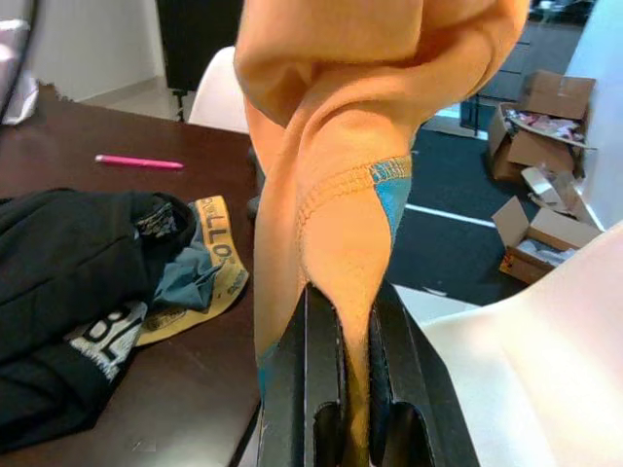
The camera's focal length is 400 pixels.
Query: The pink pen at column 137, row 161 to the spot at pixel column 45, row 249, how far (centimeters)? Digits only.
Result: 31
Query: How far apart, point to point, are the spot at pixel column 207, row 332 and the spot at pixel column 377, row 107 (centimeters)? Digits only.
Result: 29
Query: What depth does the camera see the pink pen at column 137, row 161 at (centimeters)? Digits only.
Result: 63
Query: please estimate depth for the spot at pixel column 377, row 107
[centimeters] Digits only.
Result: 11
Query: ok so the spot at pixel column 293, row 284 and the spot at pixel column 207, row 332, which one is further away from the camera in this shot
Result: spot at pixel column 207, row 332
Query: From where this photo was taken, how far away is the spot at pixel column 195, row 321 (centimeters)? Digits only.
Result: 36
Query: need distance the spot at pixel column 489, row 418 to the spot at pixel column 293, row 284
[centimeters] Digits only.
Result: 67
